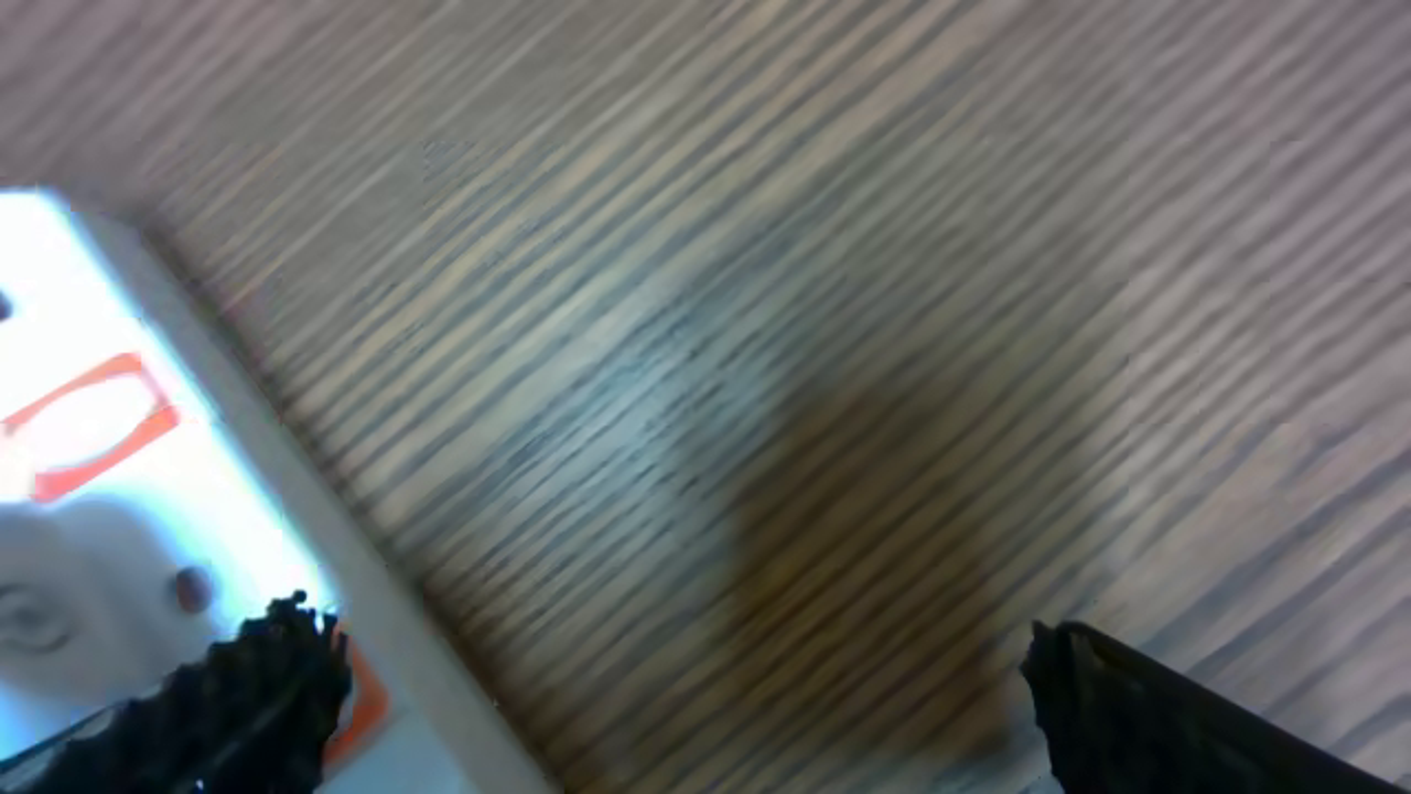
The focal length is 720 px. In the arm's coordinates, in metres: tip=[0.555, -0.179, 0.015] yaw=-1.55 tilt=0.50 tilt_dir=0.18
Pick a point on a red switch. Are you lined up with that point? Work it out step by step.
Red switch: pixel (87, 420)
Spot straight below the gripper: (711, 613)
Offset right in the picture ≈ -0.091 m
Offset up in the picture ≈ 0.030 m
Picture right, in the arm's axes = (cos(yaw), sin(yaw)) = (cos(-1.55), sin(-1.55)) = (0.021, -1.000)
Picture up, in the arm's axes = (-sin(yaw), cos(yaw)) = (1.000, 0.021)
Move = offset right × picture right + offset up × picture up = -0.091 × (0.021, -1.000) + 0.030 × (1.000, 0.021) = (0.028, 0.092) m
New position = tip + move = (0.555, -0.179) + (0.028, 0.092) = (0.583, -0.087) m
Distance to move = √(0.028² + 0.092²) = 0.096 m
Lined up (within 0.02 m)? 0.096 ≥ 0.02, so no
